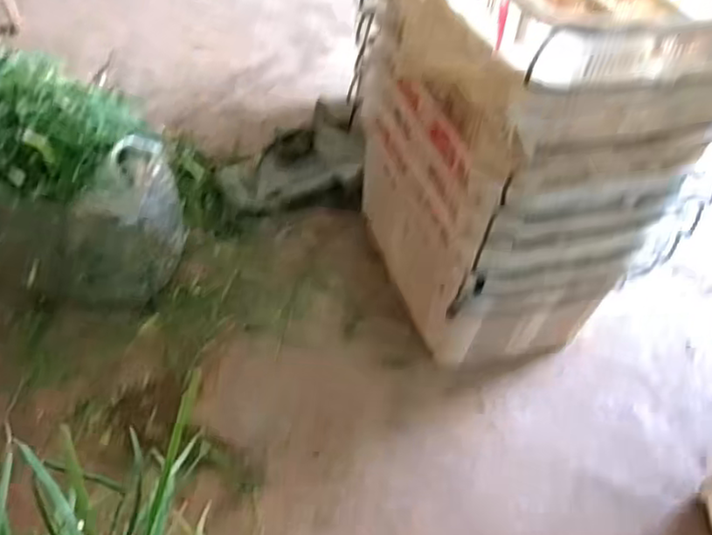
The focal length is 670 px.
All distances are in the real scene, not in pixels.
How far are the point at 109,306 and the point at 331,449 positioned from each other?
1.989 ft

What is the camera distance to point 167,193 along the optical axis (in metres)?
1.52

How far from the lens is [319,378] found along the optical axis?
145.6cm

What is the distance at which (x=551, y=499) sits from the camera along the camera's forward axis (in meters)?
1.30

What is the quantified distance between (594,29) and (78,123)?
0.94 m

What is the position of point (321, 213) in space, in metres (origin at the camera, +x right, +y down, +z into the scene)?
(-0.093, -0.132, 1.730)

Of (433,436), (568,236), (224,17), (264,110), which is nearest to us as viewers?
(568,236)

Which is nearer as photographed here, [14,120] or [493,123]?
[493,123]

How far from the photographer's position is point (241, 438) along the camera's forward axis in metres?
1.33

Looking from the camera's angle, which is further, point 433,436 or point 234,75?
point 234,75

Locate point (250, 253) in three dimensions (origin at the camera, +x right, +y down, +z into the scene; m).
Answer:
(-0.265, -0.030, 1.662)

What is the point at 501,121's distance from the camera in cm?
104.9

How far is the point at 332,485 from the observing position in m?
1.29

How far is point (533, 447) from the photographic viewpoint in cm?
138.4

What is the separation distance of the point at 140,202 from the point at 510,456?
0.94 m

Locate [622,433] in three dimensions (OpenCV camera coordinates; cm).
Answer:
(55.7, 35.2, 143.0)

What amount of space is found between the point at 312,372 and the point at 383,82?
24.88 inches

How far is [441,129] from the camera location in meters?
1.26

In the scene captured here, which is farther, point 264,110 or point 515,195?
point 264,110

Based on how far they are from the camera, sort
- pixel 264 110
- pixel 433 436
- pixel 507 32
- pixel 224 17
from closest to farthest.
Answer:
pixel 507 32 → pixel 433 436 → pixel 264 110 → pixel 224 17

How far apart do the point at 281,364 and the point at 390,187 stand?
1.524 ft

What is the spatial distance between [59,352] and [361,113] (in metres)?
0.86

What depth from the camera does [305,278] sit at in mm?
1627
